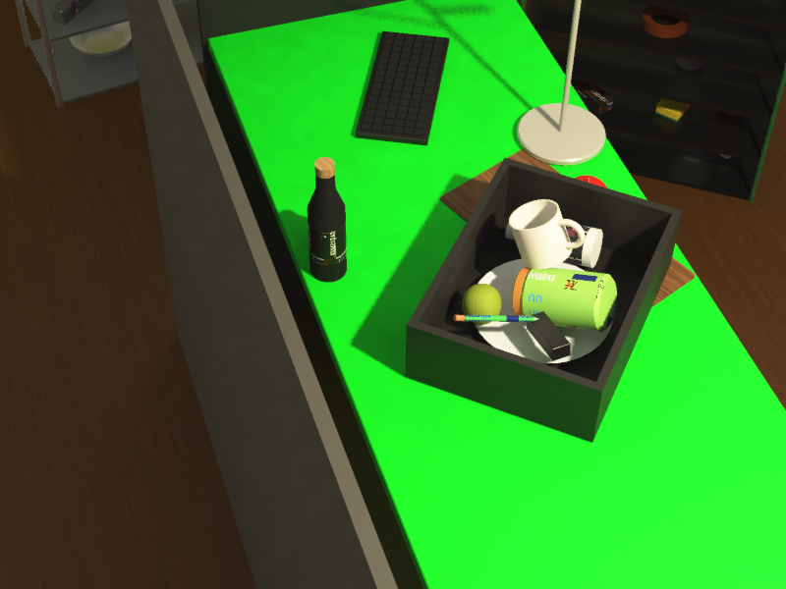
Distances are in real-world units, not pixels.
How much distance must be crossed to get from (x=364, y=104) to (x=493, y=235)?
392mm

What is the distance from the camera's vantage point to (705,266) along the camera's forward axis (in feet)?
11.45

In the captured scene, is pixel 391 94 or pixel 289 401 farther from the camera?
pixel 391 94

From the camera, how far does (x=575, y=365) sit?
7.148 feet

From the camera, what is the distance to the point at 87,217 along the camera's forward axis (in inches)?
141.20

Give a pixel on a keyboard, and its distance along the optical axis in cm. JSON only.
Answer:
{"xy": [403, 88], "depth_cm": 260.4}

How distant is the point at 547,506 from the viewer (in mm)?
2011

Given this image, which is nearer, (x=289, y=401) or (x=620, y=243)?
(x=289, y=401)

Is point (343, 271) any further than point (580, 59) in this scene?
No

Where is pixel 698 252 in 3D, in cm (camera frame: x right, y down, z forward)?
(75.5, -10.3, 352.2)

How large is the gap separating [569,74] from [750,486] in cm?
78.9

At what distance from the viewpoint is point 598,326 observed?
2141mm

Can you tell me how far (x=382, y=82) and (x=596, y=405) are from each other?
2.847ft

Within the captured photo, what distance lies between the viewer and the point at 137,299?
339.9cm

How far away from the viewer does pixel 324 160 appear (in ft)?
7.07

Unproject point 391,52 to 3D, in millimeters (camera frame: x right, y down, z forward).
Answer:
(-3, -455, 2676)

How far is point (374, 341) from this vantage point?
2215 mm

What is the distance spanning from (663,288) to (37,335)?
64.28 inches

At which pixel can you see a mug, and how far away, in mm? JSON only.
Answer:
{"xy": [543, 234], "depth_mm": 2146}
